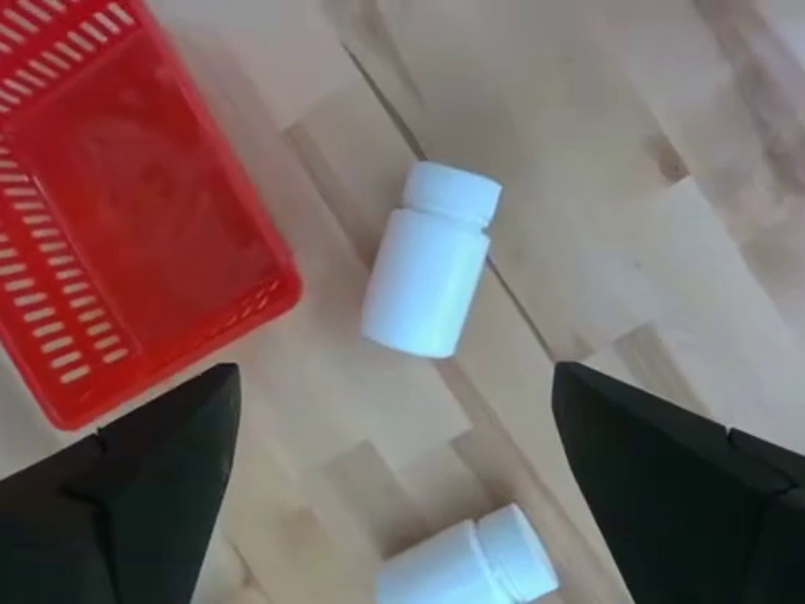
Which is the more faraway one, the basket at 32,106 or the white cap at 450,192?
The basket is further.
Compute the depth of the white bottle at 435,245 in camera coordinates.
Approximately 0.198 m.
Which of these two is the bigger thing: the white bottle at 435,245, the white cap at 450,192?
Going with the white bottle.
